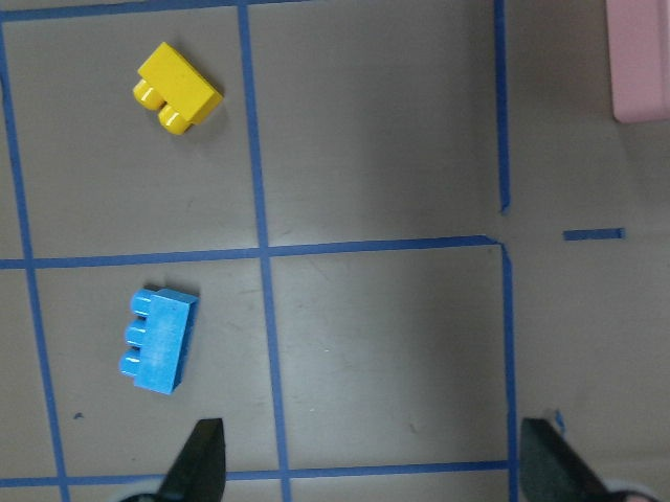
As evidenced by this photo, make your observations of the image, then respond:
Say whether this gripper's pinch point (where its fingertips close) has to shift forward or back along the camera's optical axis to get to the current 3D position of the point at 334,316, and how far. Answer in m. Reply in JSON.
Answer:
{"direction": "forward", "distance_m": 0.332}

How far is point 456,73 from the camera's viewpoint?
1.511 feet

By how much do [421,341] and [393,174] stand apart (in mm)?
171

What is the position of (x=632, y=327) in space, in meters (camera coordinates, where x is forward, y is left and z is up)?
(0.487, -0.296, -0.075)

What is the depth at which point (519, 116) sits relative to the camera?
0.464 meters

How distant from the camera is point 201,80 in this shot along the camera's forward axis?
44.4cm

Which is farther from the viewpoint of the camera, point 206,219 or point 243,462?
point 243,462

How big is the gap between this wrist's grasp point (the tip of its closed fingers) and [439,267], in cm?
33.8

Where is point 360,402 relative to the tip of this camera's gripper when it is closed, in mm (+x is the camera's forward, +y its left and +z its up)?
(342, -11, -97)

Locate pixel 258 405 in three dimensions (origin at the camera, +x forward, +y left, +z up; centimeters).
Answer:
(50.6, 8.3, -15.9)

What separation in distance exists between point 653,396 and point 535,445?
46.0 centimetres

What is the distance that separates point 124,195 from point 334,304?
0.236 m

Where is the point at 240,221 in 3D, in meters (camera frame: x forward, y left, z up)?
(0.482, 0.097, 0.032)

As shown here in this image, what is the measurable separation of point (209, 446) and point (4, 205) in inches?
18.72

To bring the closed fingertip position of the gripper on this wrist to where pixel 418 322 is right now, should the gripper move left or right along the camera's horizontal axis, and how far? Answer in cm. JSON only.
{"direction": "right", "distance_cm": 6.9}

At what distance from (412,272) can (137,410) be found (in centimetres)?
32.2

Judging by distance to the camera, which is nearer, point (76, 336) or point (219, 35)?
point (219, 35)

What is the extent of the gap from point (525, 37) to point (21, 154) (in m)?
0.500

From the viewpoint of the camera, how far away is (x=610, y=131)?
1.522ft

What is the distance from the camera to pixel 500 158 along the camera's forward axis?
1.539 ft

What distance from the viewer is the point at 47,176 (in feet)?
1.578

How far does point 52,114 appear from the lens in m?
0.474

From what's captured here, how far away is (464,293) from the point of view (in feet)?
1.595

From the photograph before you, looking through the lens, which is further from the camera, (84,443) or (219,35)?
(84,443)

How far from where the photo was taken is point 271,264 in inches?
19.17
